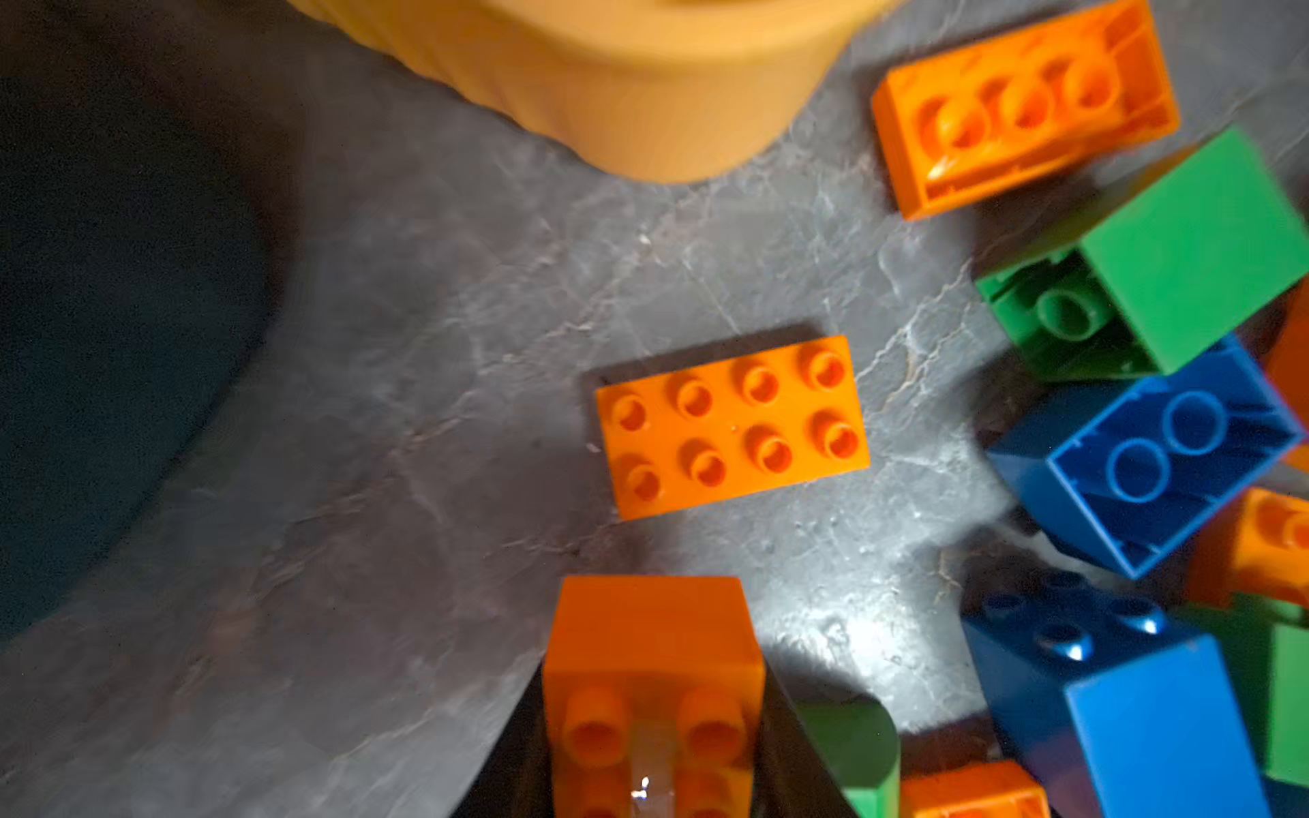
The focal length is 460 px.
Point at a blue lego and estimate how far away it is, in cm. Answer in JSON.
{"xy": [1125, 461], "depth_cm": 10.8}
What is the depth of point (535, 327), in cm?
12.4
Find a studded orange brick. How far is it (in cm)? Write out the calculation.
Pixel: (738, 427)
Edges: (607, 456), (857, 400)
Apparent span = √((857 − 607)² + (456 − 400)²) = 256 px
Actual span ≈ 6.3 cm
Distance from the camera = focal length × actual span ÷ apparent span = 460 × 6.3 ÷ 256 = 11.3 cm
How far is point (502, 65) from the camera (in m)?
0.084
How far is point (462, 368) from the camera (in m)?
0.124
